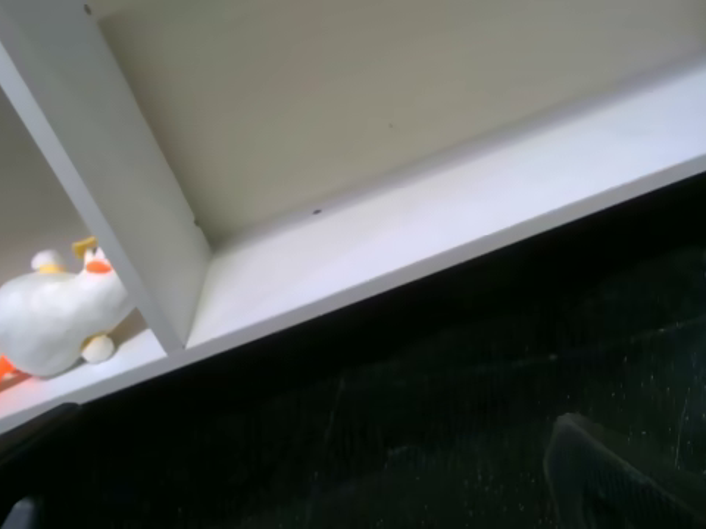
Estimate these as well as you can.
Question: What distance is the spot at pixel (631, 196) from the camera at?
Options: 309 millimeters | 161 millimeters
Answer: 309 millimeters

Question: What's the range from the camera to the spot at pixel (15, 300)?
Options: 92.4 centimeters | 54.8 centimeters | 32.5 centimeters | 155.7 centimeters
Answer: 32.5 centimeters

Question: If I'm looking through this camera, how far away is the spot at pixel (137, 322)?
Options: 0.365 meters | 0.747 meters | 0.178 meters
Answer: 0.365 meters

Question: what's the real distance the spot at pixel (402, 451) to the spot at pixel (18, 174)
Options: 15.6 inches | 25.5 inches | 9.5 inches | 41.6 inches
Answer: 15.6 inches

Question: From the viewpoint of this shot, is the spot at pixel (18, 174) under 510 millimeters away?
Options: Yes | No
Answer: Yes

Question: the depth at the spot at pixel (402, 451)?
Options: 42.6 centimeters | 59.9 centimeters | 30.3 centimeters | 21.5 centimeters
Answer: 30.3 centimeters

